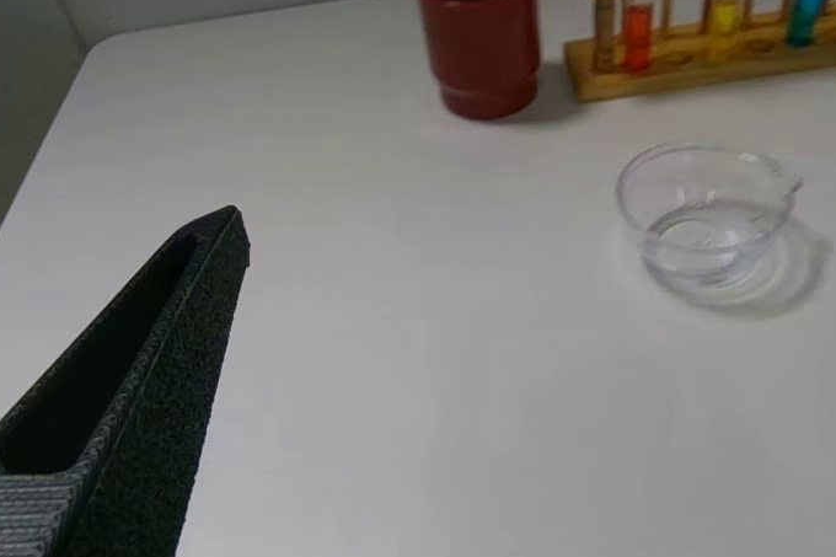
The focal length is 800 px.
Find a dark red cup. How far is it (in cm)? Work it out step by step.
Location: (480, 31)
Edge pixels: (425, 35), (537, 33)
Span in pixels = √((537 - 425)² + (35 - 33)²) = 112 px
Physical span ≈ 7.1 cm
Depth = focal length × physical span / span in pixels = 800 × 7.1 / 112 = 50.7 cm
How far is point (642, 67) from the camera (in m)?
0.541
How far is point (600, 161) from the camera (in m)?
0.493
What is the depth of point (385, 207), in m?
0.482
